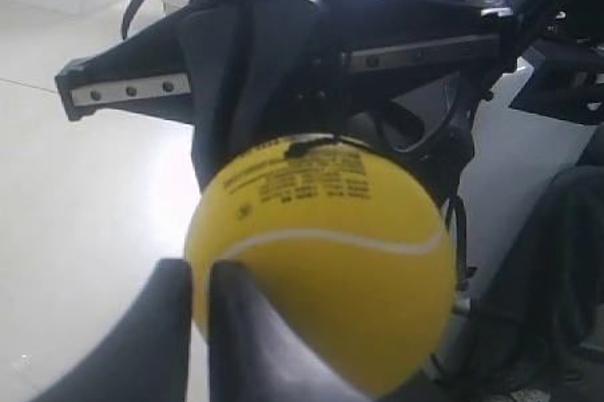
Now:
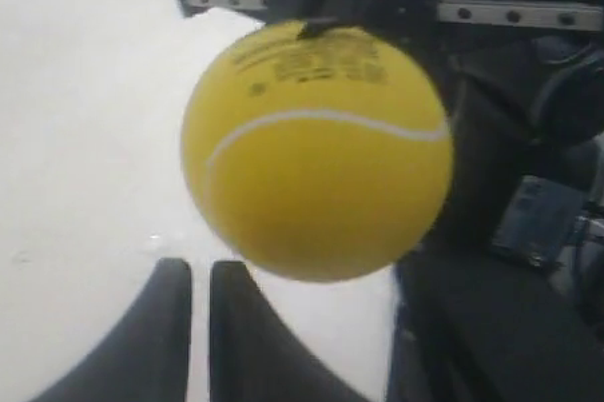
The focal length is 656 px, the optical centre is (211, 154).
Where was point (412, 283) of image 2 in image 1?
hidden
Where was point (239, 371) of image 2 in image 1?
on the gripper
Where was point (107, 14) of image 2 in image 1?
out of view
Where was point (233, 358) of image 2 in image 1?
on the gripper
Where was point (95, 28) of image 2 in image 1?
out of view
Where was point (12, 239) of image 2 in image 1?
out of view
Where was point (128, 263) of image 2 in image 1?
out of view
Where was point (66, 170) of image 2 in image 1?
out of view
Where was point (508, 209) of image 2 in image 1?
hidden
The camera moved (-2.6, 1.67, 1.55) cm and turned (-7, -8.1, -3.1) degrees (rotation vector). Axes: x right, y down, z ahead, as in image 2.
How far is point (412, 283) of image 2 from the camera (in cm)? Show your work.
Same point in image 1: hidden, so can't triangulate
Depth by eye ≈ 44.2 cm
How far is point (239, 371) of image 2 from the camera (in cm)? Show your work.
Same point in image 1: it moves with the camera, so can't triangulate
Depth by eye ≈ 7.9 cm
